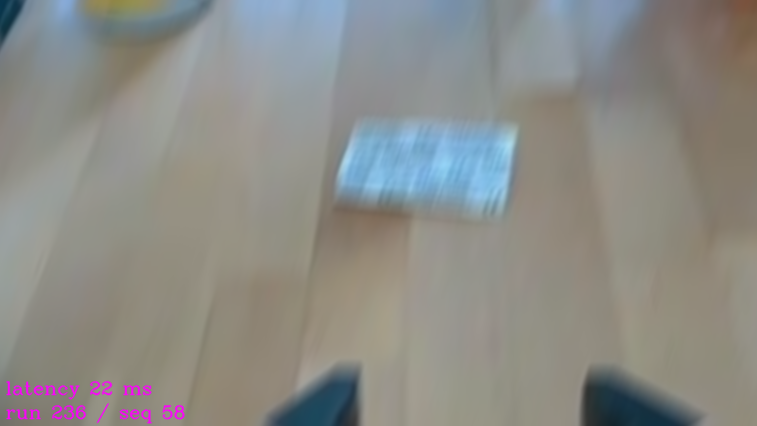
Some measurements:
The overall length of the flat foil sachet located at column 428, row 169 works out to 9.3 cm.
